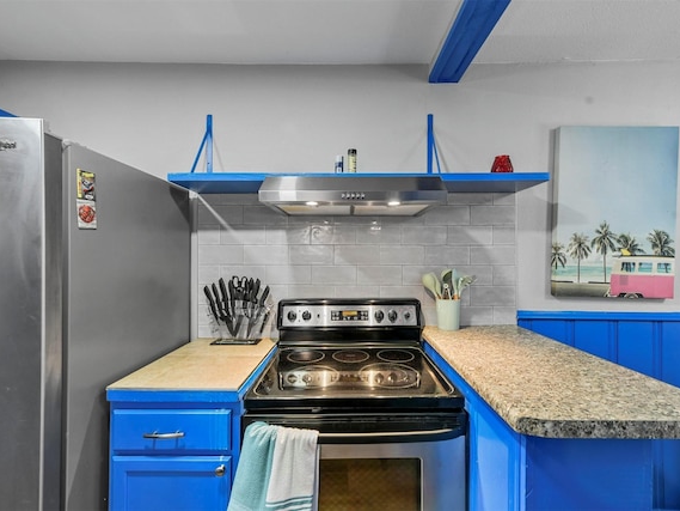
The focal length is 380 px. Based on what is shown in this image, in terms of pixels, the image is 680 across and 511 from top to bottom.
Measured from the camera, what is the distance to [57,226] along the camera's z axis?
117 centimetres

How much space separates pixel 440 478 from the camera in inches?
49.5

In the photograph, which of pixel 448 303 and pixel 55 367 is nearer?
pixel 55 367

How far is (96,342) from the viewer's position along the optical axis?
1.33 m

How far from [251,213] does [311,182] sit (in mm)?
649

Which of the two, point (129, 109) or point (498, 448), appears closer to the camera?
point (498, 448)

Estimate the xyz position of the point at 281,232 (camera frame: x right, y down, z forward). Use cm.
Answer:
(-33, -13, 211)

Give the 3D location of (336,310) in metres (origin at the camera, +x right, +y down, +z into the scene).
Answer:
(-0.02, 0.29, 2.02)

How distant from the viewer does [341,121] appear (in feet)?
6.91

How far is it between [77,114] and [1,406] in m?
1.63

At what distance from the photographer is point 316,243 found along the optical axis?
2114 mm

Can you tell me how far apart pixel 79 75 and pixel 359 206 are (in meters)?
1.74

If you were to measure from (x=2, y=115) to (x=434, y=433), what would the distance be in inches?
95.5

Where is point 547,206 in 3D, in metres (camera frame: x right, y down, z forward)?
(1.14, -0.27, 2.07)

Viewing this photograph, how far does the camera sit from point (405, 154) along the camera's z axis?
6.88ft

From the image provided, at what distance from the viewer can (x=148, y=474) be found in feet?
4.29

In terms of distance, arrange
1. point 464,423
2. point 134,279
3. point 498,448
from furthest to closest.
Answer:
point 134,279, point 464,423, point 498,448

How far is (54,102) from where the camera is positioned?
2.10 metres

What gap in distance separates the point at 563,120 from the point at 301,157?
57.4 inches

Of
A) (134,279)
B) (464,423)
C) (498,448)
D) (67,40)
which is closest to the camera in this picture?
(498,448)

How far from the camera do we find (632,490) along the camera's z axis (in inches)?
34.2

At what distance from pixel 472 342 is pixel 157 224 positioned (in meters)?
1.53

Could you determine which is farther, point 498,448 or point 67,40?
point 67,40
